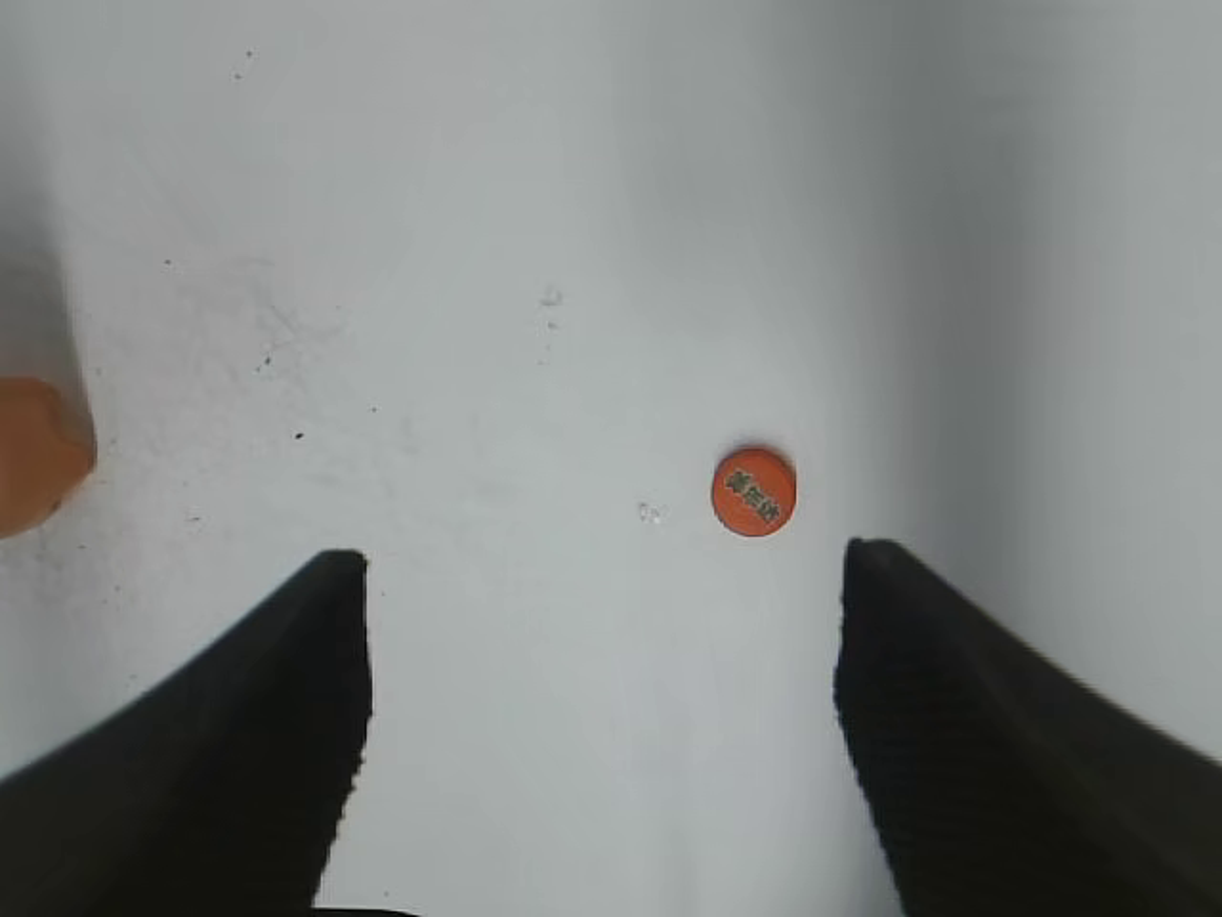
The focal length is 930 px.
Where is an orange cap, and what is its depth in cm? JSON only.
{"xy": [753, 482], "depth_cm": 32.3}
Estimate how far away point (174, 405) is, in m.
0.372
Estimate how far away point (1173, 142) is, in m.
0.288
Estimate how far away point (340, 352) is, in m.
0.354
